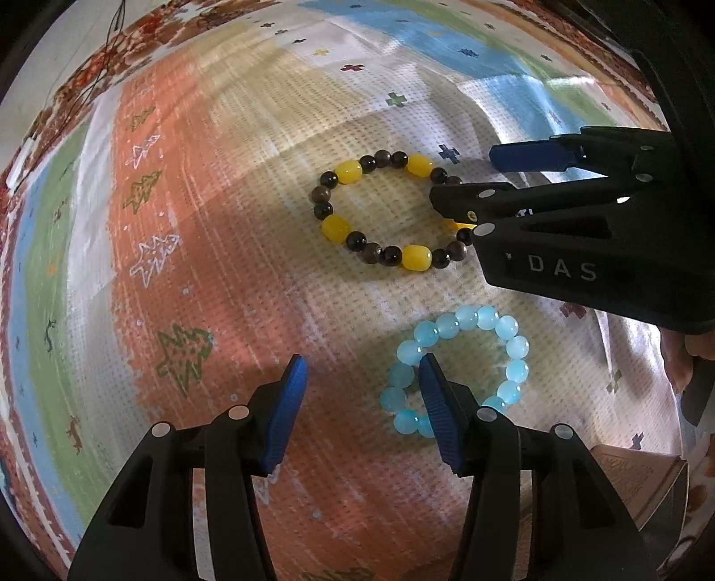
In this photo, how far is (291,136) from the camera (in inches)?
5.82

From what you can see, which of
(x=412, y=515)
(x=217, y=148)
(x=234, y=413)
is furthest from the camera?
(x=217, y=148)

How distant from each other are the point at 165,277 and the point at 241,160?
8.5 centimetres

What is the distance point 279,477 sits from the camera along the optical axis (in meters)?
0.101

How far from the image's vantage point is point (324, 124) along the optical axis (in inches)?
5.89

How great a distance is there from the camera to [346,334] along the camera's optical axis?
0.120 meters

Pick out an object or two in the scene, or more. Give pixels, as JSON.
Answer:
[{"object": "light blue bead bracelet", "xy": [460, 371]}]

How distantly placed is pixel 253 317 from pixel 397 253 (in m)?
0.074

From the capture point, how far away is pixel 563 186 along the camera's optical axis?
66 mm

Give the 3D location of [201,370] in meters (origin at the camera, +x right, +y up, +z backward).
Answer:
(-0.079, -0.037, -0.114)

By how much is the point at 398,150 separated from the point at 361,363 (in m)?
0.119

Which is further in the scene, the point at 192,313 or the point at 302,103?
the point at 302,103

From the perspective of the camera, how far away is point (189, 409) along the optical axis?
0.108 meters

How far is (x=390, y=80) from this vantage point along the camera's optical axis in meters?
0.163

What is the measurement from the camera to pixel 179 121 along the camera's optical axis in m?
0.164

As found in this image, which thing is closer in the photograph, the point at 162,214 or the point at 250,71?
the point at 162,214

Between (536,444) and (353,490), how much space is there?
8.0 cm

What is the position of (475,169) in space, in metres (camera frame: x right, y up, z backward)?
(0.068, 0.075, -0.142)
